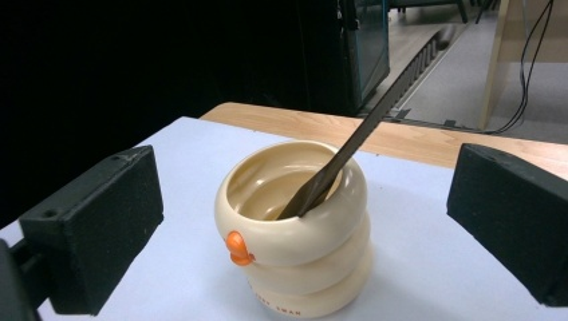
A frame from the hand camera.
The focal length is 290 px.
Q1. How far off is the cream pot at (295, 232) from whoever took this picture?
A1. 6.2 inches

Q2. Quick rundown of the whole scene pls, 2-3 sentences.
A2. A cream pot holding a long dark tool sits on a white tabletop with a wood-coloured strip along its far edge. Black gripper fingers come in from the left and right. Behind the table there's a large black area on the left, and grey floor with some cables on the right.

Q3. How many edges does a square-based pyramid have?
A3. A square-based pyramid has 8 edges.

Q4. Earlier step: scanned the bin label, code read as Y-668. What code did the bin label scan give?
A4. The bin label scan gave Y-668.

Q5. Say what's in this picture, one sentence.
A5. A cream ridged pot with an orange beak-like detail stands on a white surface with a long dark tool sticking out of it, between two black gripper fingers.

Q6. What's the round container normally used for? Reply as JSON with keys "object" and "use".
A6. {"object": "round container", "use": "holding small items"}

